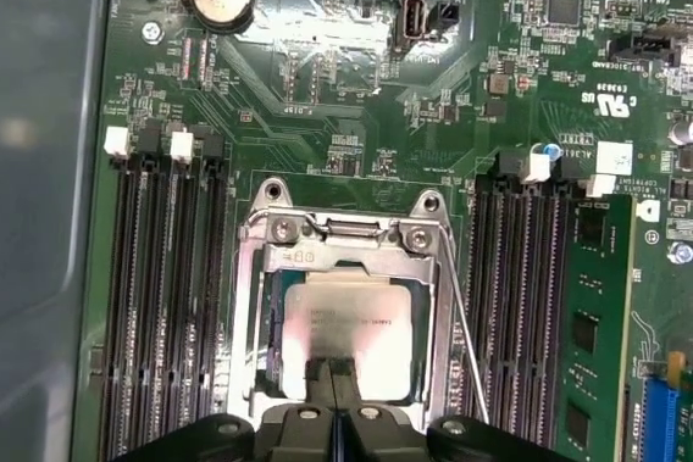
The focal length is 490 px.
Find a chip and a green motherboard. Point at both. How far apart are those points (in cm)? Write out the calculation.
Chip: at (564, 4), depth ≈ 17.3 cm
Green motherboard: at (306, 98), depth ≈ 17.0 cm
Difference across the image ≈ 9.9 cm
Depth difference = 17.3 − 17.0 = 0.3 cm
Straight-line distance = √(difference across the image² + depth difference²) = √(9.9² + 0.3²) = 9.9 cm
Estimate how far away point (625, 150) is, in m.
0.173
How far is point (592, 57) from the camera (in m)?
0.174
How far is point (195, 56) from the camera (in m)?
0.169
